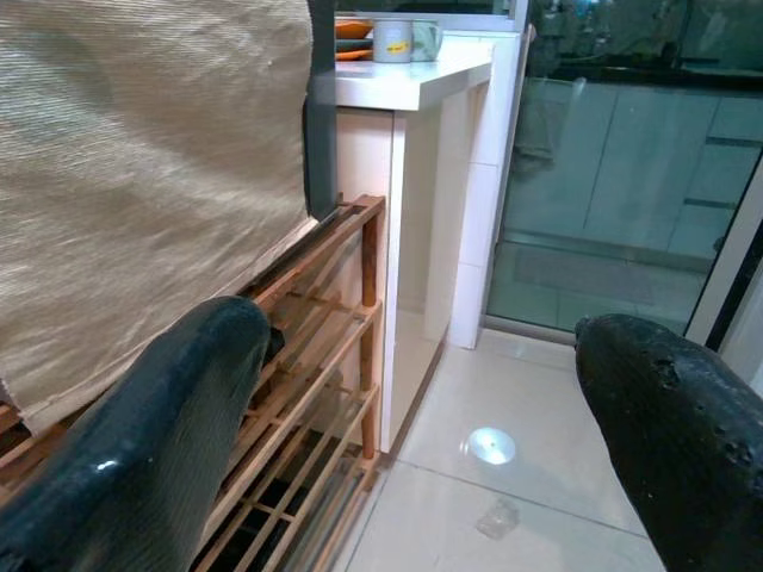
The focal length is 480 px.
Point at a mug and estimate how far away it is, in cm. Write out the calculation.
Pixel: (394, 35)
Edges: (373, 41), (411, 41)
Apparent span = 411 - 373 = 38 px
True span ≈ 7.6 cm
Distance from the camera = focal length * true span / apparent span = 480 * 7.6 / 38 = 96.0 cm
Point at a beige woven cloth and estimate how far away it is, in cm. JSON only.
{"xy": [152, 191], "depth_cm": 32.3}
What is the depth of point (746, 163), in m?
1.139
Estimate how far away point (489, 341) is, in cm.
141.7
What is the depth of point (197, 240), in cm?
37.3
